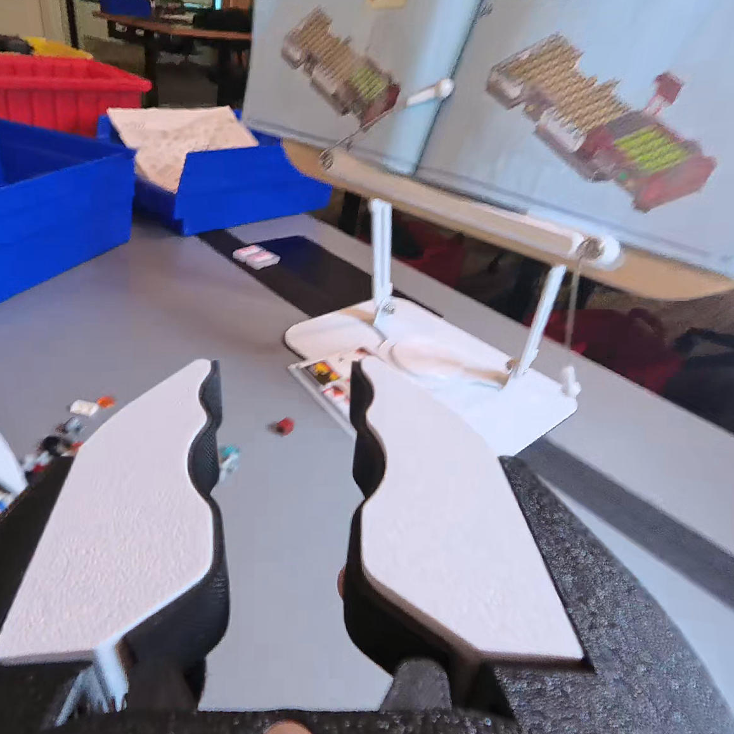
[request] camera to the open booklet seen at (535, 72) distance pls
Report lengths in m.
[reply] 0.311
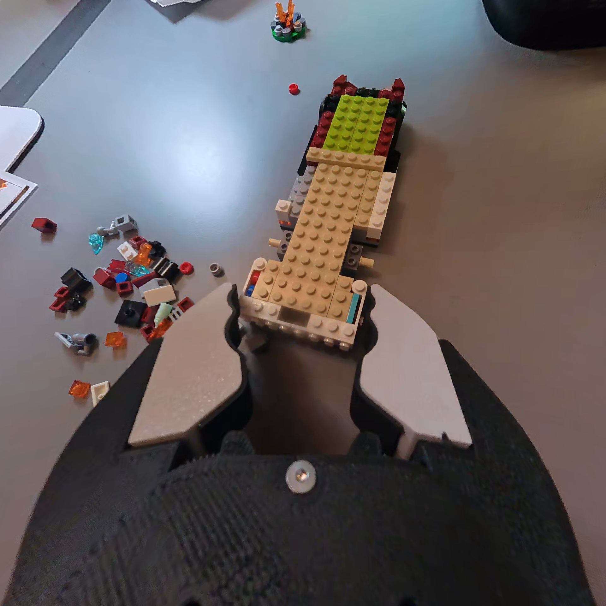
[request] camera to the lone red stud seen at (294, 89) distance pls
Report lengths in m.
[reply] 0.210
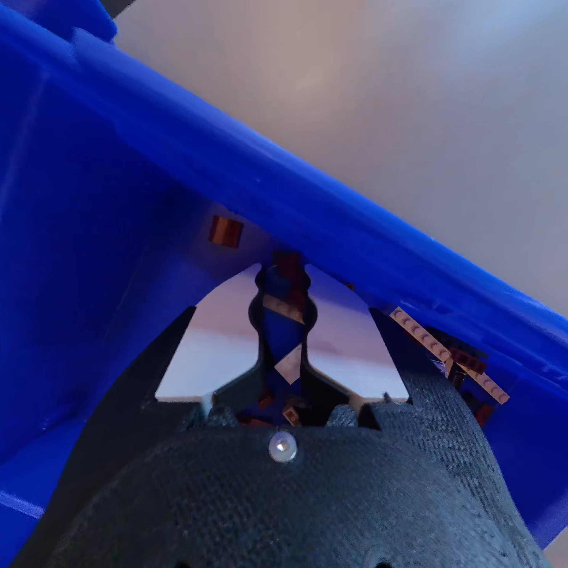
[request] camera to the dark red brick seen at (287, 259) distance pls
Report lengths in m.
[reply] 0.147
